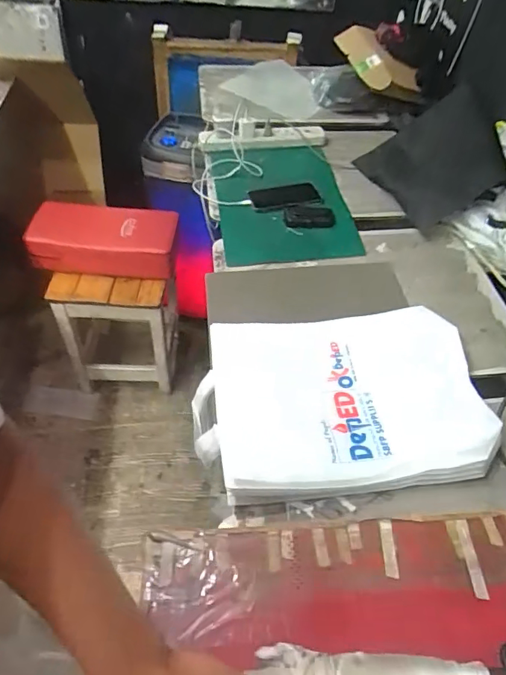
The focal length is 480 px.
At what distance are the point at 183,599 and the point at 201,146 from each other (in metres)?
1.115

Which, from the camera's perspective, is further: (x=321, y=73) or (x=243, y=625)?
(x=321, y=73)

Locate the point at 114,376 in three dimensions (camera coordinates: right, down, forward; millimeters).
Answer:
(-452, 128, 1549)

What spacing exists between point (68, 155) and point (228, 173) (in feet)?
2.601

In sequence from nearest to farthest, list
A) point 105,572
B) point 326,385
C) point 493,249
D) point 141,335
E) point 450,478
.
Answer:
point 105,572
point 450,478
point 326,385
point 493,249
point 141,335

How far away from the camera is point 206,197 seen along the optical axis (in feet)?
3.616

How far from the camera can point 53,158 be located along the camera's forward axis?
5.396ft

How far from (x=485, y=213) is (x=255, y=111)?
663 millimetres

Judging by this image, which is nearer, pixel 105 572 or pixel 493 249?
pixel 105 572

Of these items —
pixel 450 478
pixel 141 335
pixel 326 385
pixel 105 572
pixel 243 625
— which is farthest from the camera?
pixel 141 335

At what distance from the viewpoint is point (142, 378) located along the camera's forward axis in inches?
61.28

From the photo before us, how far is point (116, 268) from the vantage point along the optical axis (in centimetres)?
131.9

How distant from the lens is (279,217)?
1066 mm

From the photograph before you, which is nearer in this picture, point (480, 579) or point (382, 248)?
point (480, 579)

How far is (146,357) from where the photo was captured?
5.932 feet

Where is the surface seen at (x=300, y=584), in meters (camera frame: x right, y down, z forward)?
(0.045, 0.232, 0.448)

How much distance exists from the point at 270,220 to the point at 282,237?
4.6 centimetres

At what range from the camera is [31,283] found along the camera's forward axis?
1714 mm

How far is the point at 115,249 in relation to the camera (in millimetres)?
1292

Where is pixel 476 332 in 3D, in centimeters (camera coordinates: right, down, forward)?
(41.1, -0.9, 87.4)

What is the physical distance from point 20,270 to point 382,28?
4.679 ft

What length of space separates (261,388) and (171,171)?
87.3 cm

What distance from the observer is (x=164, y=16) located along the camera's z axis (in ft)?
5.273
